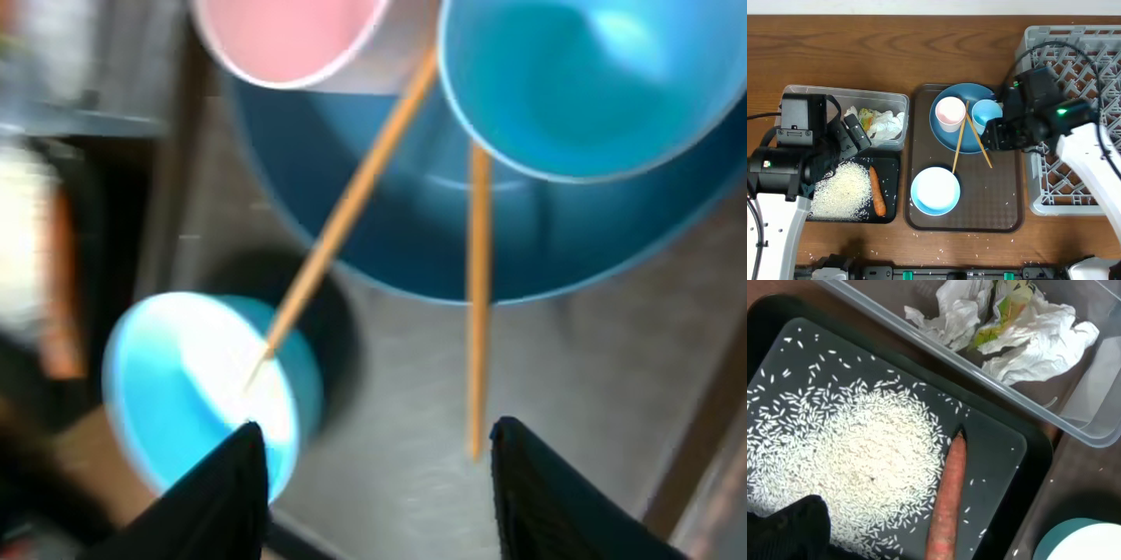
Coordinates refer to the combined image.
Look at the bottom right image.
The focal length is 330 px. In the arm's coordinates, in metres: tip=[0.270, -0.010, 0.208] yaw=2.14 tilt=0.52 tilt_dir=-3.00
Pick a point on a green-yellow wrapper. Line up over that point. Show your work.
Green-yellow wrapper: pixel (1008, 299)
Spot straight below the gripper: (925, 435)
Error right in the image ≈ 0.060 m
Error up in the image ≈ 0.115 m
Image right, in the arm's axes = (cos(yaw), sin(yaw)) = (cos(2.14), sin(2.14)) = (-0.539, 0.842)
Image up, in the arm's axes = (-sin(yaw), cos(yaw)) = (-0.842, -0.539)
Move = error right * image right + error up * image up = 0.060 * (-0.539, 0.842) + 0.115 * (-0.842, -0.539) = (-0.129, -0.011) m
Target = tip + move = (0.270, -0.010) + (-0.129, -0.011) = (0.141, -0.021) m
Distance to move = sqrt((-0.129)^2 + (-0.011)^2) = 0.129 m
Already lined up (within 0.02 m)? 0.129 >= 0.02, so no
